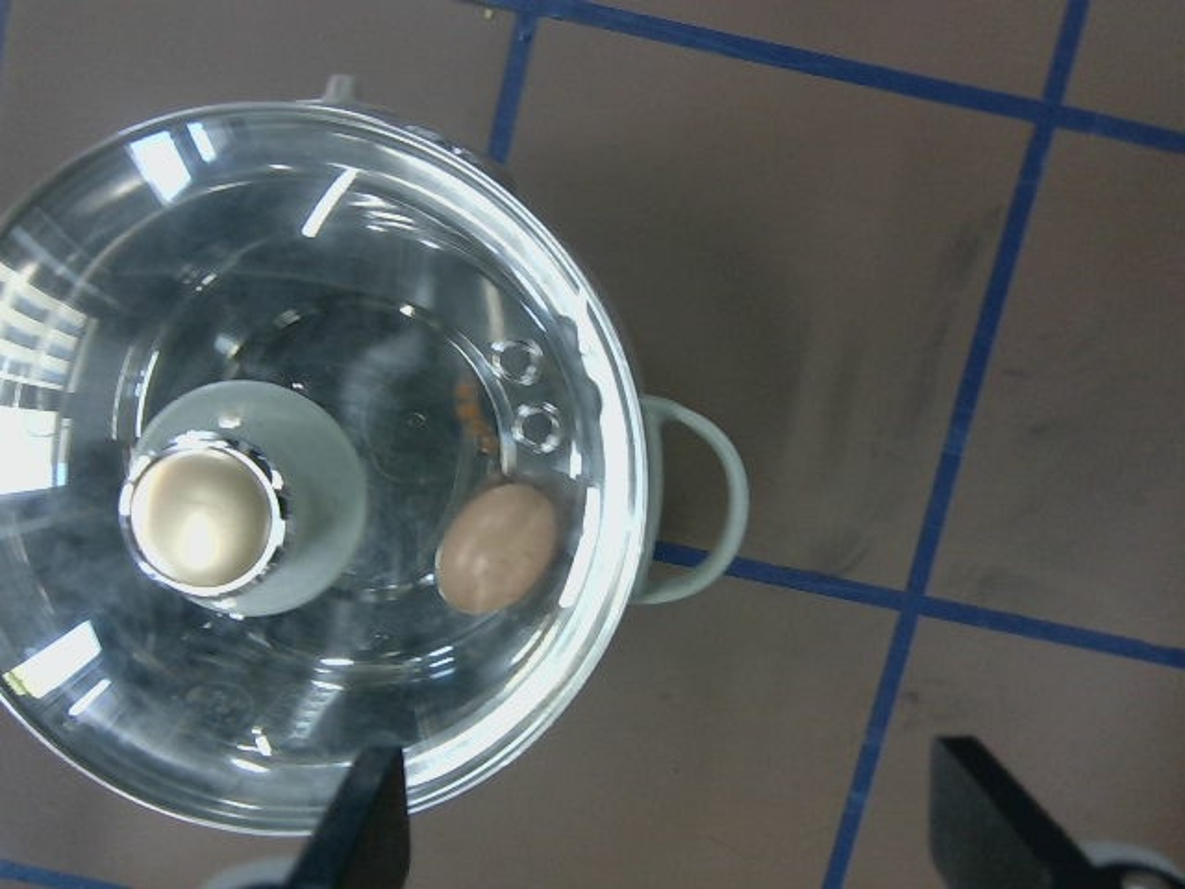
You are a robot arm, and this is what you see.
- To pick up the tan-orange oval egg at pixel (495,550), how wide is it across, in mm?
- Probably around 56 millimetres.
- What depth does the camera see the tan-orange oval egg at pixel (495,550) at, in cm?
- Roughly 32.0 centimetres.
